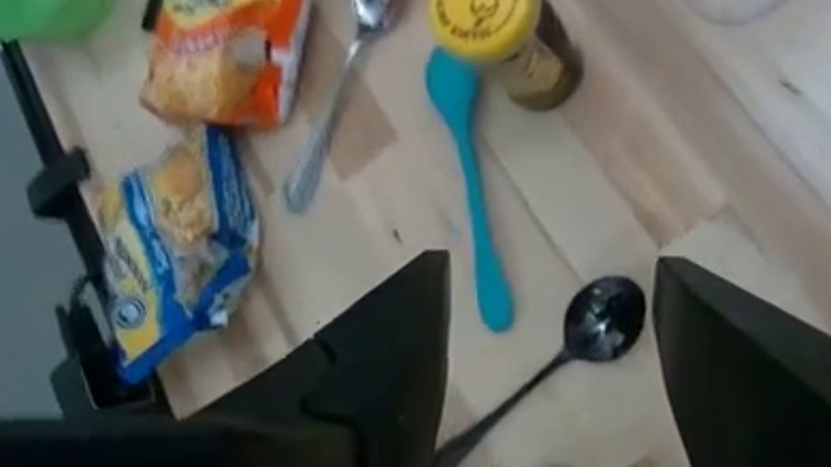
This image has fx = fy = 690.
Operator: whats the distance gripper tips -> the teal spoon
Robot: 0.298 m
Operator: whats the distance gripper tips -> the jar at (493, 15)
Robot: 0.206 m
